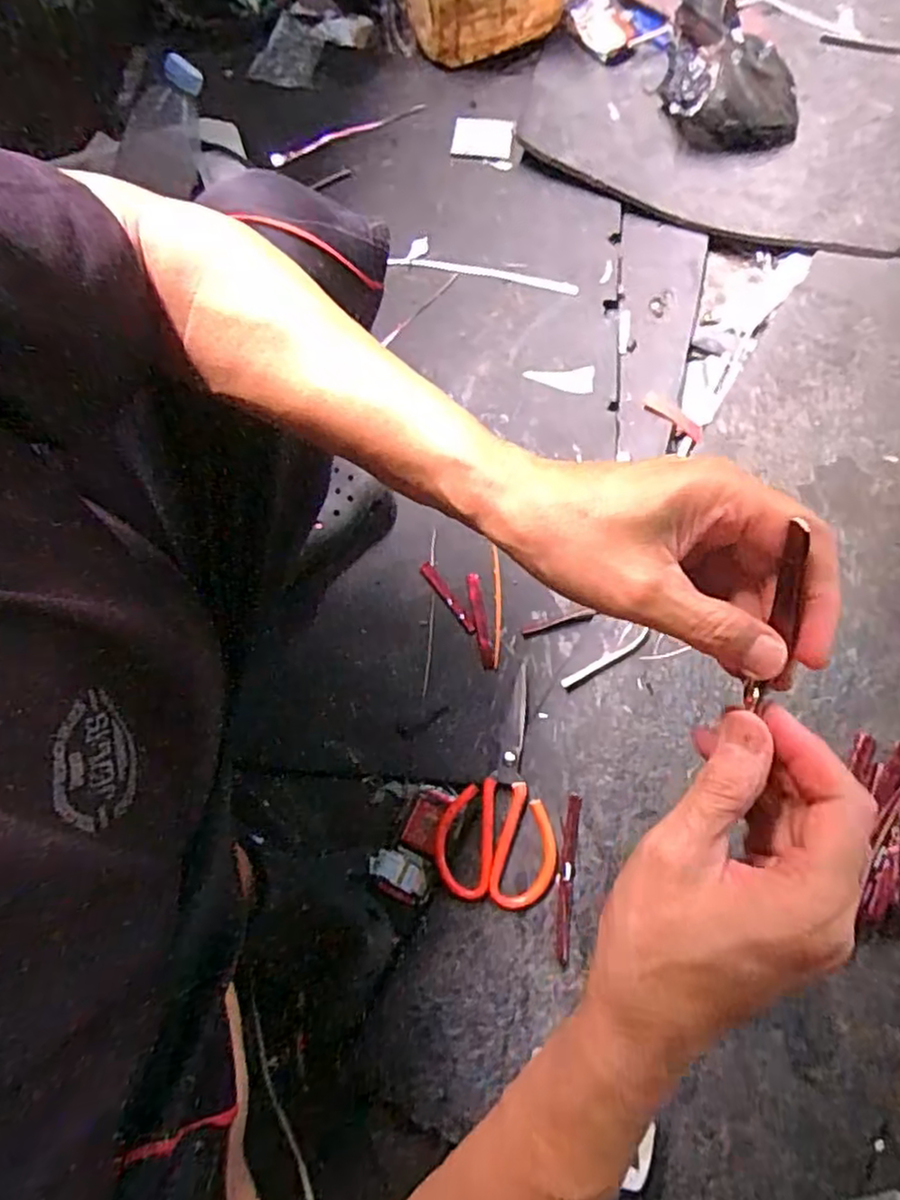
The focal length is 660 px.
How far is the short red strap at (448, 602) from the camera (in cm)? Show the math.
Edge pixels: (422, 563), (474, 635)
Physical size ≈ 9.5 cm
Size in pixels = sqrt((474 - 422)^2 + (635 - 563)^2) = 89 px
Depth = focal length * physical size / size in pixels = 660 * 9.5 / 89 = 70.4 cm
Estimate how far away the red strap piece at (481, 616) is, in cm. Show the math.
Edge pixels: (470, 573), (490, 670)
Physical size ≈ 10.5 cm
Size in pixels = sqrt((490 - 470)^2 + (670 - 573)^2) = 99 px
Depth = focal length * physical size / size in pixels = 660 * 10.5 / 99 = 70.0 cm
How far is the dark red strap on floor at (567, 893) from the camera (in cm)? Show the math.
Edge pixels: (573, 793), (560, 965)
Physical size ≈ 16.5 cm
Size in pixels = sqrt((573 - 560)^2 + (965 - 793)^2) = 172 px
Depth = focal length * physical size / size in pixels = 660 * 16.5 / 172 = 63.3 cm
